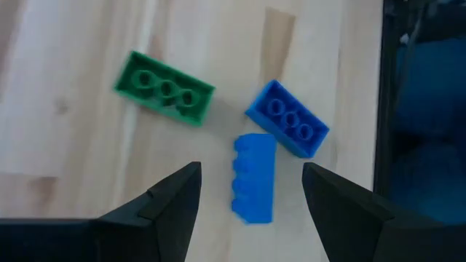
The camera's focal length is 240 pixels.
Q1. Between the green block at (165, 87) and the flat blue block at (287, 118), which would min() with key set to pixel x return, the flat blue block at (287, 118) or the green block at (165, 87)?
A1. The green block

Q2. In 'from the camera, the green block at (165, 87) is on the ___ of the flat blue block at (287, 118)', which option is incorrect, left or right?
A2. Right

